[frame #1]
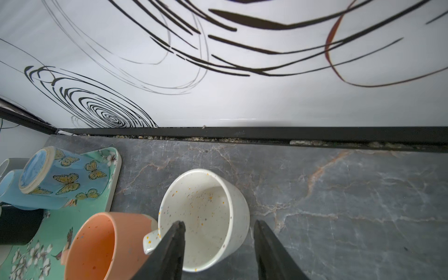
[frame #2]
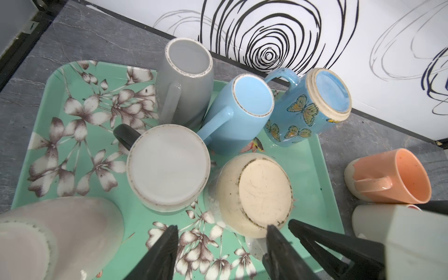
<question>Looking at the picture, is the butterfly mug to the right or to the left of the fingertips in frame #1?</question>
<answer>left</answer>
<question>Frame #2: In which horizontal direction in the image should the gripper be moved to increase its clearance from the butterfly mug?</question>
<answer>left</answer>
